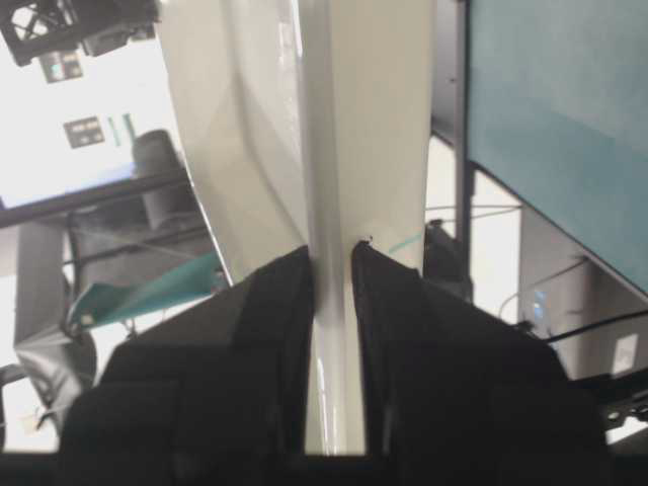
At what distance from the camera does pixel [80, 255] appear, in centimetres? 354.9 centimetres
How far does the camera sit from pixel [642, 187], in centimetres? 60.4 centimetres
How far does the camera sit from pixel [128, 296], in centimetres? 344.4 centimetres
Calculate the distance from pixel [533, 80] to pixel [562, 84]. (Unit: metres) 0.052 metres
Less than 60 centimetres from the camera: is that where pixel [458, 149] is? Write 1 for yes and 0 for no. 0
